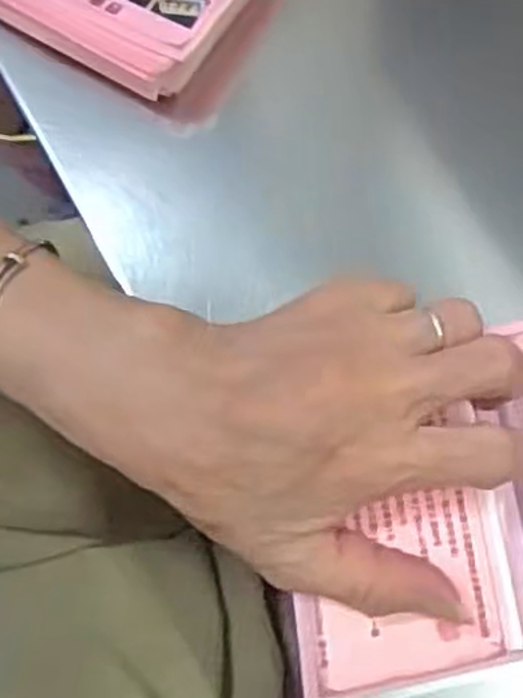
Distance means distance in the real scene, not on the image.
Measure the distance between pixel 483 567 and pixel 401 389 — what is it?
0.073 m

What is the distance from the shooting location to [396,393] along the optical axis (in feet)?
0.954

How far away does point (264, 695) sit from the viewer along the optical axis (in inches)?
20.41

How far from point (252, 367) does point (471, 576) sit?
4.19 inches

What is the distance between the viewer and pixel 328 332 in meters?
0.301

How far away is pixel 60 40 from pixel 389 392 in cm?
20.2

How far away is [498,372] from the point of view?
28.5cm

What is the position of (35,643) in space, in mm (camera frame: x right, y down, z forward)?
(-106, 140, 469)

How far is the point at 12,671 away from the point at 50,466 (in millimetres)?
102

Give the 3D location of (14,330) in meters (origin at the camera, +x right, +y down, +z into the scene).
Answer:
(-0.085, -0.008, 0.321)

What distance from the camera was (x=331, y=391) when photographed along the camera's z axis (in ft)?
0.966

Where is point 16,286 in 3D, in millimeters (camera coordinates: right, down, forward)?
(-86, -24, 326)

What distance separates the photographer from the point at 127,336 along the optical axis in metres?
0.309

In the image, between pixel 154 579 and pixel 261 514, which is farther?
pixel 154 579

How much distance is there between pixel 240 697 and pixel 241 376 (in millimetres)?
278

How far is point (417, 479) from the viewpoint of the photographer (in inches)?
11.35

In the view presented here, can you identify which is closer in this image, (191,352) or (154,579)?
(191,352)

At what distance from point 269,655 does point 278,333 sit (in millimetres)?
288

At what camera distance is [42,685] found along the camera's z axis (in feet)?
1.515

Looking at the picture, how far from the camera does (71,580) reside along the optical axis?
0.494 metres
